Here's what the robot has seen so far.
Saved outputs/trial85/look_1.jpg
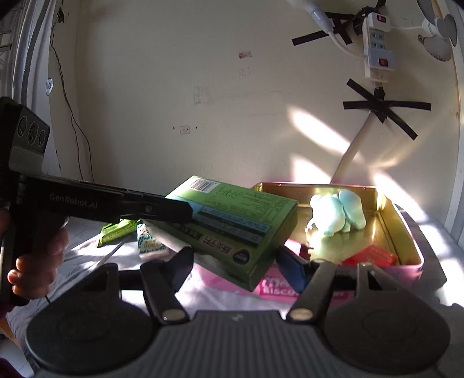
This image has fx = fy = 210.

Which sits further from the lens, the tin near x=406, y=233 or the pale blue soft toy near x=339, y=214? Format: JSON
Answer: {"result": "pale blue soft toy"}
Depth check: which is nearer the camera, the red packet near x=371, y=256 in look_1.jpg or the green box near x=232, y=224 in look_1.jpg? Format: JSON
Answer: {"result": "green box"}
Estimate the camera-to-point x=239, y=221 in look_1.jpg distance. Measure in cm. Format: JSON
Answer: {"result_cm": 13.5}
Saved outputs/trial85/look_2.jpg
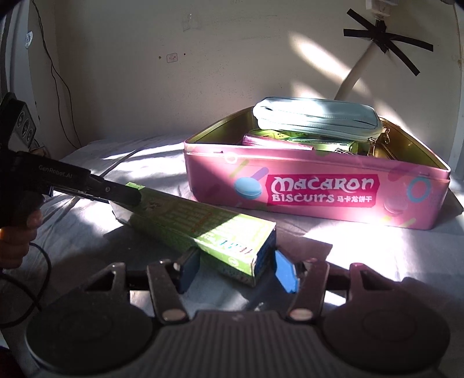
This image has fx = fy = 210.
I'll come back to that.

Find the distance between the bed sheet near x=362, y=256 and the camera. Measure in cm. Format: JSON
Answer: {"result_cm": 16.1}
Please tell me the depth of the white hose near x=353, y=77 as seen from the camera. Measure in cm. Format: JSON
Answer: {"result_cm": 36.5}
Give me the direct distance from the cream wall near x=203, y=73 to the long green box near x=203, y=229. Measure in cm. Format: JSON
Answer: {"result_cm": 45.8}
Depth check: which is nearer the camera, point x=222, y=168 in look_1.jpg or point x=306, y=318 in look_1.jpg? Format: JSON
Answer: {"result": "point x=306, y=318 in look_1.jpg"}
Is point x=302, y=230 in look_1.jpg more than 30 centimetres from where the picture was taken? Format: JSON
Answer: {"result": true}
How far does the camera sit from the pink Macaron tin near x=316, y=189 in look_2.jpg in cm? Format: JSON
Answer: {"result_cm": 19.2}
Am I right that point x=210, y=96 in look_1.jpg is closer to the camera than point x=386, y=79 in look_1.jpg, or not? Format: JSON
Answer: {"result": false}
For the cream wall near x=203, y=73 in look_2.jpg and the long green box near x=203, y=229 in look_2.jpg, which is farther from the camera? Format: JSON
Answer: {"result": "cream wall"}
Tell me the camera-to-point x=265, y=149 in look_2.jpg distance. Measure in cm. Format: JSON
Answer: {"result_cm": 18.9}
